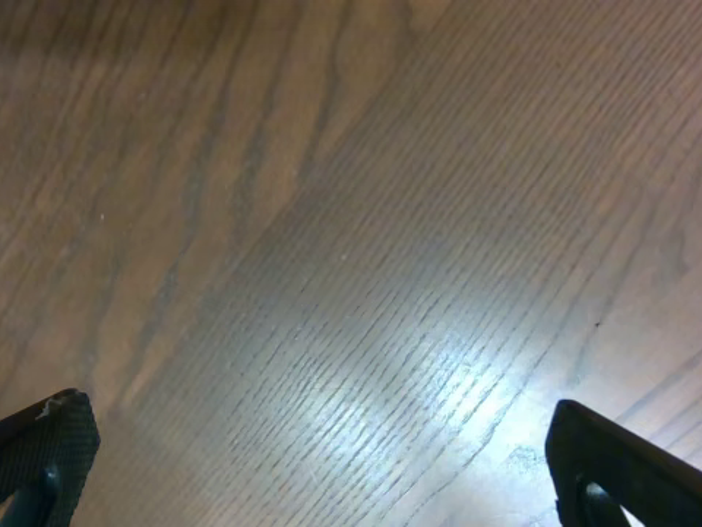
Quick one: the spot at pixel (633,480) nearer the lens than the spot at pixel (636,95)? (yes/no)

yes

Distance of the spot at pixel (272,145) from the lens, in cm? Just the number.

20.5

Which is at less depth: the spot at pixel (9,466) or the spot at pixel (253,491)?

spot at pixel (9,466)

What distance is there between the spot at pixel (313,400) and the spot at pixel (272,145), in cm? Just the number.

12.6

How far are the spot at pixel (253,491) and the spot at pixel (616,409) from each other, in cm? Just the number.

20.0

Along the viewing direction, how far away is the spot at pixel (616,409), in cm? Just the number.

26.5

